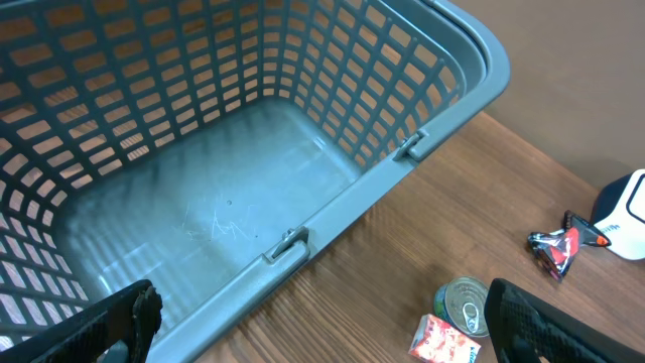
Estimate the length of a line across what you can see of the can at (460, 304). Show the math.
Real size ≈ 6.7 cm
Edge pixels: (460, 277), (461, 331)
Size in pixels = √((461 - 460)² + (331 - 277)²) = 54 px
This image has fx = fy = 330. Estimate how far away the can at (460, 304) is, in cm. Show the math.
Distance from the camera = focal length × real size / size in pixels = 330 × 6.7 / 54 = 40.9 cm
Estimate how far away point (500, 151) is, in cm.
61.8
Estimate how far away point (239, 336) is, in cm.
38.1
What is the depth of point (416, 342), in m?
0.400
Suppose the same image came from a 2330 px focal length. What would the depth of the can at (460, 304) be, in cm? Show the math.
Distance from the camera = focal length × real size / size in pixels = 2330 × 6.7 / 54 = 289.1 cm
